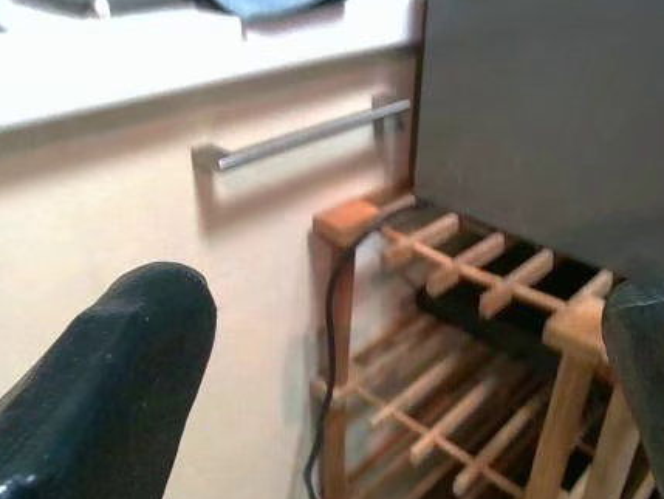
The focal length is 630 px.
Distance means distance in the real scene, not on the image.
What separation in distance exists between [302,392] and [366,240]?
0.572 ft

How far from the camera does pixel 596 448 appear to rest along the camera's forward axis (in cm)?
40.8

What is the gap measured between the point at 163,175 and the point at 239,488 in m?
0.340

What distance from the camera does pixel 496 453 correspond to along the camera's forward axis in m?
0.498

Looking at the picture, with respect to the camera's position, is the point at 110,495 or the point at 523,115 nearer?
the point at 110,495

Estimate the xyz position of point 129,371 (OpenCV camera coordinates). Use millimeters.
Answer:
(-23, 14, 72)

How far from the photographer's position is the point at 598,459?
40.6cm

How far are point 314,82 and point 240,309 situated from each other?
7.15 inches

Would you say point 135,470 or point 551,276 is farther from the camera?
point 551,276

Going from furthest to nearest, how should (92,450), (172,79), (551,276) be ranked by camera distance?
(551,276) > (172,79) > (92,450)

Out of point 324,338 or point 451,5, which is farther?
point 324,338

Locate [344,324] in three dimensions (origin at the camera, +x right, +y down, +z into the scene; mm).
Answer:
(12, 67, 561)

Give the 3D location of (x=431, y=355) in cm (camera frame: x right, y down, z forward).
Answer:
(10.5, 11.3, 66.1)

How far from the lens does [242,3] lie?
14.92 inches

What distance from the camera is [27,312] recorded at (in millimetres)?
363

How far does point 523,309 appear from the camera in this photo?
0.439 m

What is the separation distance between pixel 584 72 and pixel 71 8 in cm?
31.8

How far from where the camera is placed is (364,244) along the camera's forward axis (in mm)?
525

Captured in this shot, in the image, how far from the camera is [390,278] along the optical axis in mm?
585

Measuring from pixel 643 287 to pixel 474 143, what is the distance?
396 millimetres

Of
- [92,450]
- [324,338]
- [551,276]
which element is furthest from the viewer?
[324,338]

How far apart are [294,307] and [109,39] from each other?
0.277m

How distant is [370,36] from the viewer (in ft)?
1.530
